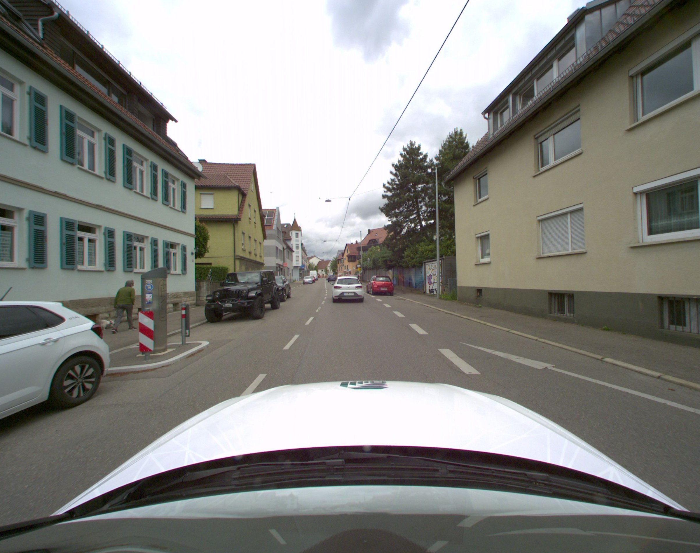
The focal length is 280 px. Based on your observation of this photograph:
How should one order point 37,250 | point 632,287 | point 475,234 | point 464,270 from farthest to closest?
point 464,270 → point 475,234 → point 37,250 → point 632,287

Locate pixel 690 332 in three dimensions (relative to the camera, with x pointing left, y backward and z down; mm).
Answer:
(-6987, -5568, 1145)

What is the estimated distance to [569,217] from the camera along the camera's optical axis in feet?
27.7

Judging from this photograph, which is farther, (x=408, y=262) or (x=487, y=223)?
(x=408, y=262)

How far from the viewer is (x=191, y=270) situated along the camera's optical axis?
14.7 meters

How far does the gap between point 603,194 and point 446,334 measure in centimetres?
556

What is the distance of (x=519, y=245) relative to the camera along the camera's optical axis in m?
10.5

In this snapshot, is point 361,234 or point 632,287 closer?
point 632,287

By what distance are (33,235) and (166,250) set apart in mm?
5309

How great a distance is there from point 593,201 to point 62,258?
48.0ft

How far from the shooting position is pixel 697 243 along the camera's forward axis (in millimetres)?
5427

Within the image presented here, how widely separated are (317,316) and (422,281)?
12.8 m

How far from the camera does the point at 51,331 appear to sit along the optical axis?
12.0ft

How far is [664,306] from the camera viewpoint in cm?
613

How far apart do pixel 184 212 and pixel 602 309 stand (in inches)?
661

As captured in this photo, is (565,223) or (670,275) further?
(565,223)

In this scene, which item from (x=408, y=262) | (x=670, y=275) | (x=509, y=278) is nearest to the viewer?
(x=670, y=275)

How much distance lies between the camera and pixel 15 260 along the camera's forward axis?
710 cm

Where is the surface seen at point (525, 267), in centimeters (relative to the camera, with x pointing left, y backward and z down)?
(-651, -1022, -33)

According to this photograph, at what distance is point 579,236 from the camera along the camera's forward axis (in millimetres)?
8168

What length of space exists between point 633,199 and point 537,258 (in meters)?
3.31

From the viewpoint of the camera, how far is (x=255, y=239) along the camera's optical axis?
28545 mm

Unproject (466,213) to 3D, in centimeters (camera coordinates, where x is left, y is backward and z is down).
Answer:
(-602, -1437, -323)
